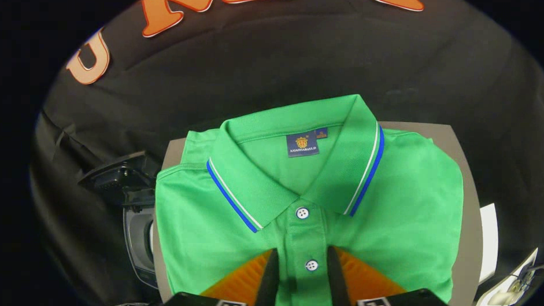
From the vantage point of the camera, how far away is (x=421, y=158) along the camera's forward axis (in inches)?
5.17

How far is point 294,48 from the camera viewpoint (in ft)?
1.424

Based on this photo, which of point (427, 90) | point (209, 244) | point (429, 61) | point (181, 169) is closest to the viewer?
point (209, 244)

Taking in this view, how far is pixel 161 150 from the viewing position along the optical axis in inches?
33.49

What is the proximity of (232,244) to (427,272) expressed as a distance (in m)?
0.166

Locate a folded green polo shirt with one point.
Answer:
[391, 209]

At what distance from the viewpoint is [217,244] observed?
13.7 cm

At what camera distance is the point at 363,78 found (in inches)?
20.22

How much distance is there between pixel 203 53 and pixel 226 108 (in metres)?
0.267

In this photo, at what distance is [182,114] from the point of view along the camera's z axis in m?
0.647

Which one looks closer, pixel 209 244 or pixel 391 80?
pixel 209 244

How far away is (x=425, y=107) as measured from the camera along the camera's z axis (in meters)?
0.586

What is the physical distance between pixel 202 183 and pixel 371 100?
66.7 centimetres

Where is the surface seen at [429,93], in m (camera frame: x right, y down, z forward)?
(0.606, -0.313, 0.508)

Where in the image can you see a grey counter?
(469, 197)

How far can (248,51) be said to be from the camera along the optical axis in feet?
1.446

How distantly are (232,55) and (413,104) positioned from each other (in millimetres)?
710

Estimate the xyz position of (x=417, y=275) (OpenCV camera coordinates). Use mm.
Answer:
(106, 104, 76)

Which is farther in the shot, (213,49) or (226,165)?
(213,49)
